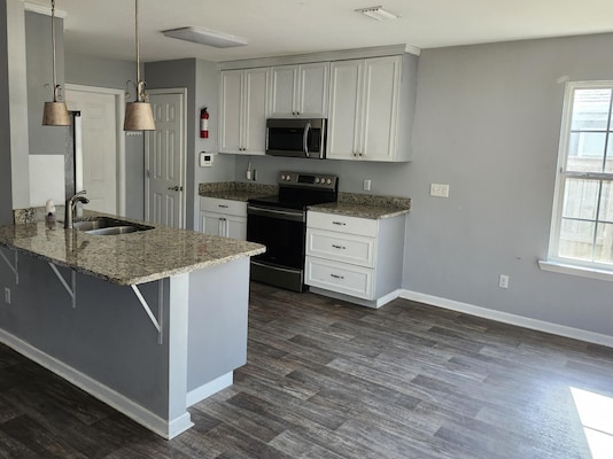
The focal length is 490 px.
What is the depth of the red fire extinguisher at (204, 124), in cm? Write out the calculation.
Endpoints: (204, 106), (203, 138)
Actual size ≈ 35.8 cm
Apparent size = √((204 - 203)² + (138 - 106)²) = 32 px
Depth = focal length × actual size / apparent size = 490 × 35.8 / 32 = 548.2 cm
